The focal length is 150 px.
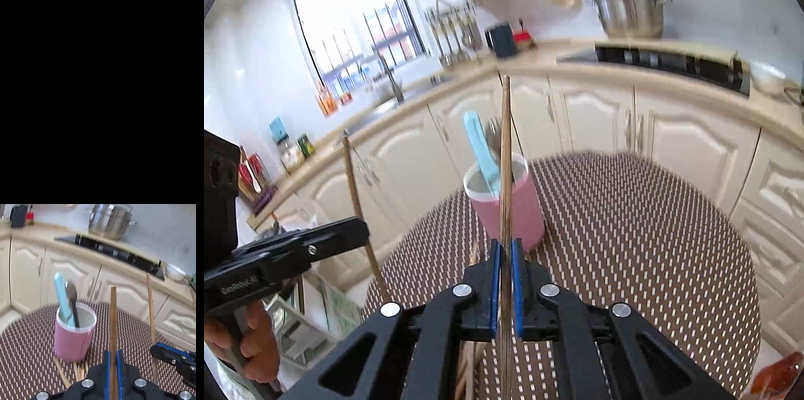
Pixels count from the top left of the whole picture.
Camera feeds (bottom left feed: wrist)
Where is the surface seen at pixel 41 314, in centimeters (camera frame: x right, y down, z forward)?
(-16.9, 3.5, 40.9)

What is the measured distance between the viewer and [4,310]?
1.20 metres

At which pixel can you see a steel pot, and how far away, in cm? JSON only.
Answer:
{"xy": [110, 218], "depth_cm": 85.1}

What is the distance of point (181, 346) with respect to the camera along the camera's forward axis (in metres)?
0.82

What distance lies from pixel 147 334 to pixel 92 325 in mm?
270

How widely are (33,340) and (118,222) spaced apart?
34.55 inches

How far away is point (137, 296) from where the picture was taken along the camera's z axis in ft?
2.60

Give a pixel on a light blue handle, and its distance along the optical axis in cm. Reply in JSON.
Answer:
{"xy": [62, 299], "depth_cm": 28.4}

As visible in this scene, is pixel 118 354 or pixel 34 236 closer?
pixel 118 354

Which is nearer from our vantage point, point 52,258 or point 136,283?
point 136,283

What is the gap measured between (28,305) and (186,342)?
1.28 meters

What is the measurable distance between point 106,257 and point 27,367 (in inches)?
27.02

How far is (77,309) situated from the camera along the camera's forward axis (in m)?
0.31

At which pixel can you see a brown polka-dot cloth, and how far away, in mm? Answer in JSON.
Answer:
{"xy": [20, 360], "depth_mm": 272}

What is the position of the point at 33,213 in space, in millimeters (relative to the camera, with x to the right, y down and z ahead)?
(-784, -1070, 1373)

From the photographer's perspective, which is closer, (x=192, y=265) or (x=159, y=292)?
(x=159, y=292)

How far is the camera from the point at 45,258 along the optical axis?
0.91 metres

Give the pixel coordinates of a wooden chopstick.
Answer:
[113,325]

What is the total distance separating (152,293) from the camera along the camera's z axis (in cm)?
75.1

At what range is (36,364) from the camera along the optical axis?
0.912 feet

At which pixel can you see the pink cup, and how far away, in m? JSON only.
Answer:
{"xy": [73, 339], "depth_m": 0.268}

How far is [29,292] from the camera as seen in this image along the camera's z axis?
110.9 centimetres
